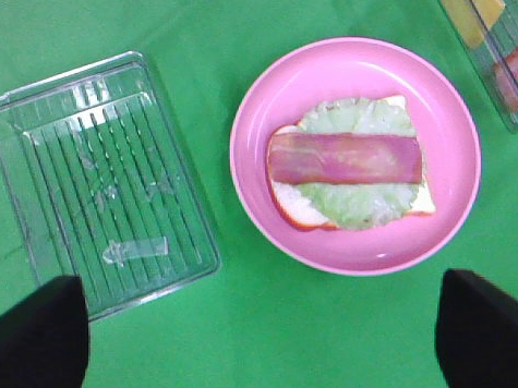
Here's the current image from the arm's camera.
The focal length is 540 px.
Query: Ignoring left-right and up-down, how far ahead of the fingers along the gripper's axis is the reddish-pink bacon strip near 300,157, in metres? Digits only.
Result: 0.323
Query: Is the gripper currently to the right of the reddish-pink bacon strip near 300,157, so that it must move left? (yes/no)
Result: No
